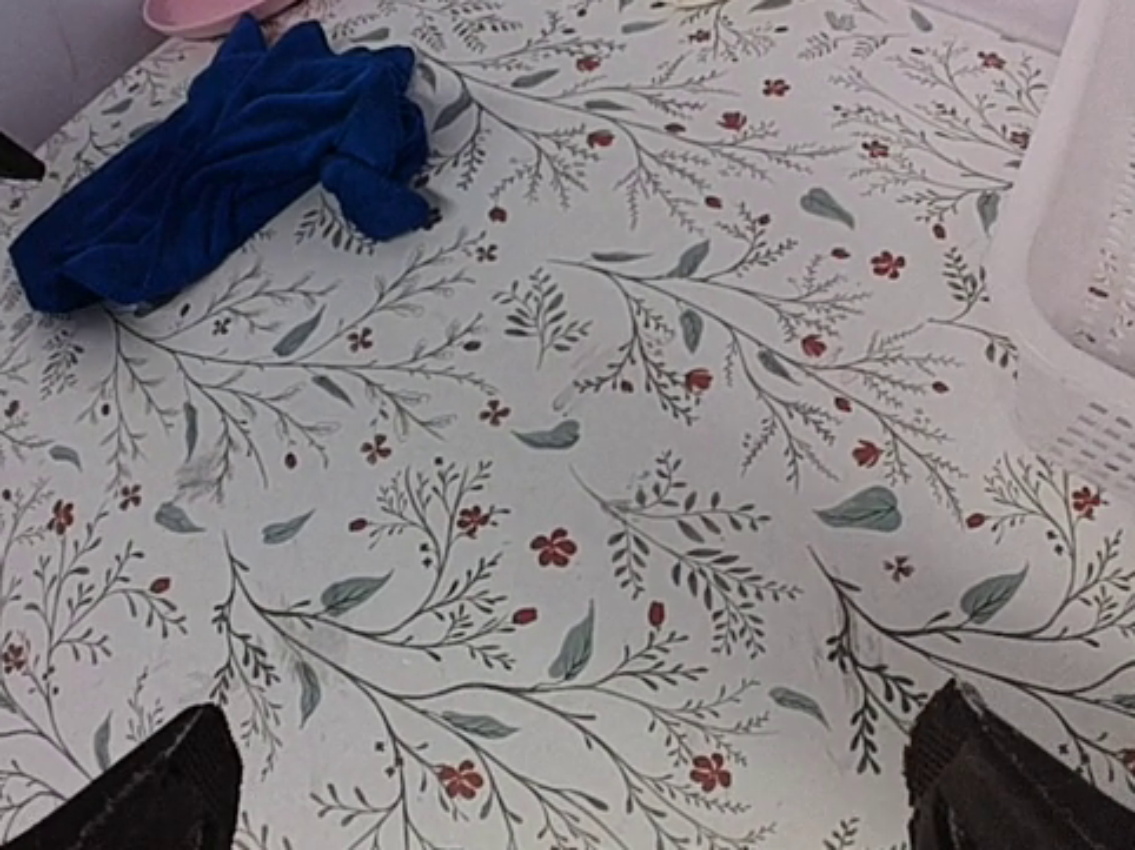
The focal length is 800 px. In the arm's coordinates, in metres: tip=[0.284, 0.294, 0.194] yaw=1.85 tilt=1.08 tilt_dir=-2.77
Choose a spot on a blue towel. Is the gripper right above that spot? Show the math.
Blue towel: pixel (274, 123)
Spot straight below the gripper: (663, 812)
Error right in the picture ≈ -0.190 m
Error up in the picture ≈ 0.345 m
Picture right, in the arm's axes = (cos(yaw), sin(yaw)) = (cos(1.85), sin(1.85)) = (-0.276, 0.961)
Picture up, in the arm's axes = (-sin(yaw), cos(yaw)) = (-0.961, -0.276)
Move = error right · picture right + error up · picture up = -0.190 · (-0.276, 0.961) + 0.345 · (-0.961, -0.276) = (-0.279, -0.278) m
New position = tip + move = (0.284, 0.294) + (-0.279, -0.278) = (0.005, 0.016) m
Length of the move = √((-0.279)² + (-0.278)²) = 0.394 m
Lined up (within 0.02 m)? 0.394 ≥ 0.02, so no
